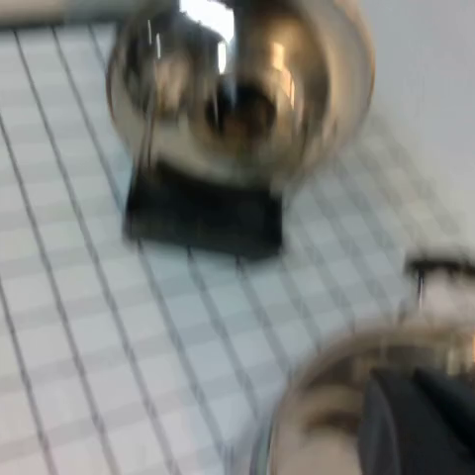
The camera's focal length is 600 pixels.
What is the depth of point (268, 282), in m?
0.544
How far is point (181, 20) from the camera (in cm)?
44.7
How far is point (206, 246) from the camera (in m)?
0.521
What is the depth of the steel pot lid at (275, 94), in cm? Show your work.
Actual size ≈ 21.0 cm
Endpoints: (108, 94), (370, 94)
Apparent size = 370 - 108 = 262 px
Distance = focal length * actual size / apparent size = 600 * 21.0 / 262 = 48.1 cm
